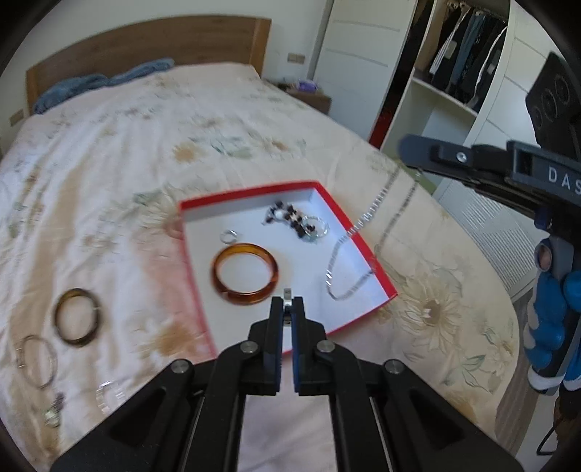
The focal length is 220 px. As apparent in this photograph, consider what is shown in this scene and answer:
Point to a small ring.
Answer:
[230, 236]

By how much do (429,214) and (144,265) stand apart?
50.1 centimetres

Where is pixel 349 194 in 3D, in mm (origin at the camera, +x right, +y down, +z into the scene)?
(109, -89, 379)

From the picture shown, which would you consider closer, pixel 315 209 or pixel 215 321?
pixel 215 321

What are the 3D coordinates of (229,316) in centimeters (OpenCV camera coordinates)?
(-6.0, 7.4, 21.8)

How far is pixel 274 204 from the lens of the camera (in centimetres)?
32.6

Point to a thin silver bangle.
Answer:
[36, 359]

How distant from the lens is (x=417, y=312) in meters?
0.263

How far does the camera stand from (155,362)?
0.167 meters

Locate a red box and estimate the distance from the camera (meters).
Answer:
(389, 288), 0.241 meters

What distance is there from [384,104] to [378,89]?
0.358 ft

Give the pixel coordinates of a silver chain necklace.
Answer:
(367,218)

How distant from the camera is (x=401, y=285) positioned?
28.7cm

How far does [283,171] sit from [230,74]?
102.2 cm

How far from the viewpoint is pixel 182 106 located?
1.952ft

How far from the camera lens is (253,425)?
0.153 m

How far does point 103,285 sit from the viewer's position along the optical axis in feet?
0.659

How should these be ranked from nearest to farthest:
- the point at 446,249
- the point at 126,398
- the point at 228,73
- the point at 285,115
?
the point at 126,398 → the point at 446,249 → the point at 285,115 → the point at 228,73

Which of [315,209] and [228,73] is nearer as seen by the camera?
[315,209]

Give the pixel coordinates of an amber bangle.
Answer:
(245, 273)

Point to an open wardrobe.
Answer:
(454, 73)

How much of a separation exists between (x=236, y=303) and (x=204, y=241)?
3.56 inches

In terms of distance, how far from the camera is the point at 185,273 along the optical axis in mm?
238
